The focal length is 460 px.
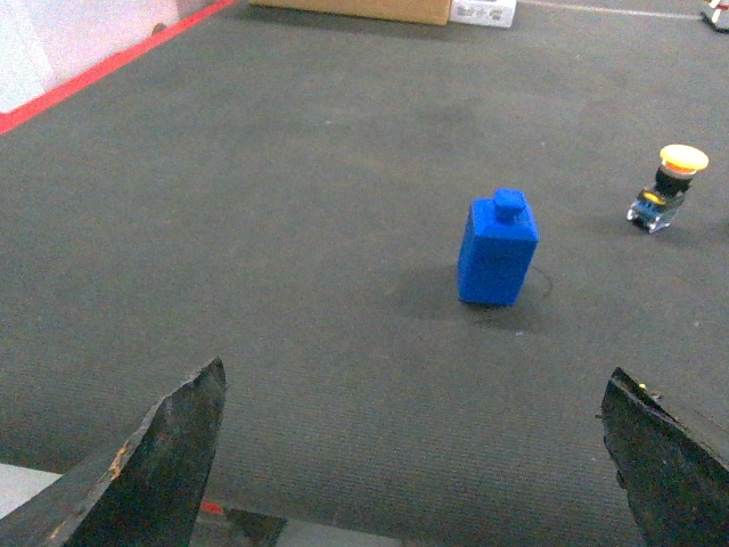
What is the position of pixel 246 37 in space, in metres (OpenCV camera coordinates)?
(-0.245, -0.473, 0.871)

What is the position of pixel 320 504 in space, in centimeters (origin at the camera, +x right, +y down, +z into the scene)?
(-3.2, 12.8, 26.8)

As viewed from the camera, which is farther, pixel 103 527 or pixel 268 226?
pixel 268 226

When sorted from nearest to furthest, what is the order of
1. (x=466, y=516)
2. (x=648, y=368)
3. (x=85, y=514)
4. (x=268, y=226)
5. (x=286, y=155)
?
(x=85, y=514)
(x=466, y=516)
(x=648, y=368)
(x=268, y=226)
(x=286, y=155)

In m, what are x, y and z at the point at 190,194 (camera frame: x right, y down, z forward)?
(-0.189, -0.093, 0.470)

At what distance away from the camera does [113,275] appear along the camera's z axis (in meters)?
0.377

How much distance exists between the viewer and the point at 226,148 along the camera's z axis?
1.789ft

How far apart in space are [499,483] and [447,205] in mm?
287

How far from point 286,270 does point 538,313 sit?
210 mm

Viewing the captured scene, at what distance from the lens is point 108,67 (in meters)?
0.730

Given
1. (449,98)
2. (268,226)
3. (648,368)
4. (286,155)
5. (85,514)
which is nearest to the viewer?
(85,514)

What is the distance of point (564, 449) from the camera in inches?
11.40

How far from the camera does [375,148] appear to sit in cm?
56.5

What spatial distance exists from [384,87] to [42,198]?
0.489 m

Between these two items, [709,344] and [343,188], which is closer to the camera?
[709,344]

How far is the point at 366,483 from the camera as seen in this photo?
0.273 m

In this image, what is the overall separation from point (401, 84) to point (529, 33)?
46.2 centimetres

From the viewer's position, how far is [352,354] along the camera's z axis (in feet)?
1.093

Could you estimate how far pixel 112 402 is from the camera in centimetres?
29.4

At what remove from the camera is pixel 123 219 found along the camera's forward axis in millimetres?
433

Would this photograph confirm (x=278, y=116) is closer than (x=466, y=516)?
No

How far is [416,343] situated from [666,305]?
0.217 m

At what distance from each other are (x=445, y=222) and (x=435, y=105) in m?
0.303
